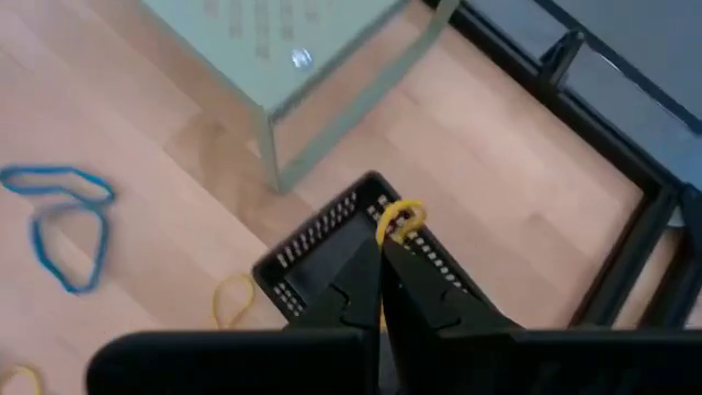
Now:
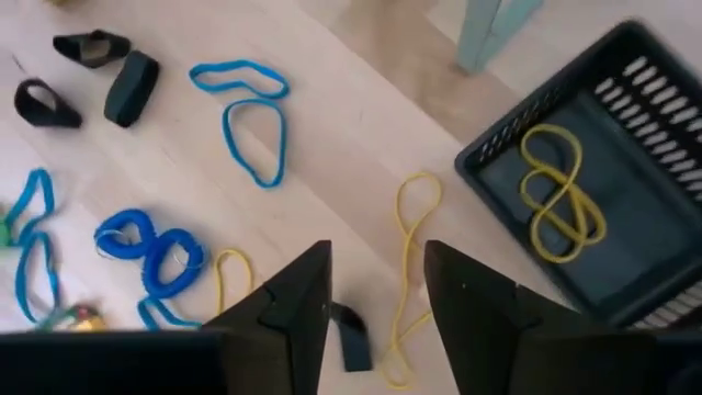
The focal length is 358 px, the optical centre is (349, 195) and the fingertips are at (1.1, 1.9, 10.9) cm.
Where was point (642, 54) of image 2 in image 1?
[382, 193]
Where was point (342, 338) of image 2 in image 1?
out of view
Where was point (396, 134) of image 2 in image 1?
[216, 241]
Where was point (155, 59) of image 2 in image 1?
out of view
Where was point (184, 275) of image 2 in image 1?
out of view
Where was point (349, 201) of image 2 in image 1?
[167, 303]
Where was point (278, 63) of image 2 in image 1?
[106, 172]
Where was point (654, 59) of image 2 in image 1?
[389, 197]
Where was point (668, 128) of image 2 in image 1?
[411, 245]
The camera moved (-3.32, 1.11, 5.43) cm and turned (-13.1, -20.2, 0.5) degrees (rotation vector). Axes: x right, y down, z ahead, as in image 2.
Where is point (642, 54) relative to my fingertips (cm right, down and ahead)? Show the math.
Match in image 1: (382, 193)
Lens distortion: small
Corrected for the turn = (382, 193) rotated by (13.1, 20.2, -0.5) degrees = (523, 103)
Parallax in x = 523 - 642 = -119 px
Pixels from centre = 523 - 349 = 174 px
Depth = (focal length * move right - pixels from centre * move ahead) / parallax = (358 * (-3.32) - 174 * 5.43) / (-119) = (-1188.56 - 944.82) / (-119) = -2133.38 / (-119) = 17.9 cm
Right of the camera: about 14.8 cm
Down from the camera: about -7.2 cm
Offset = (right, down, depth) - fingertips = (14.8, -7.2, 17.9) - (1.1, 1.9, 10.9) = (13.7, -9.1, 7.0) cm
Would the fingertips close on that exact spot? no
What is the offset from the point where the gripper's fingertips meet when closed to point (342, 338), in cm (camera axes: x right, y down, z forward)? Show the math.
Match in image 1: out of view, so can't triangulate
Depth: about 24.0 cm
Right of the camera = (x - centre x) * depth / focal length = (342 - 349) * 24.0 / 358 = -0.5 cm
Down from the camera = (y - centre y) * depth / focal length = (338 - 195) * 24.0 / 358 = 9.6 cm
Offset = (right, down, depth) - fingertips = (-0.5, 9.6, 24.0) - (1.1, 1.9, 10.9) = (-1.6, 7.7, 13.1) cm
Would the fingertips close on that exact spot? no
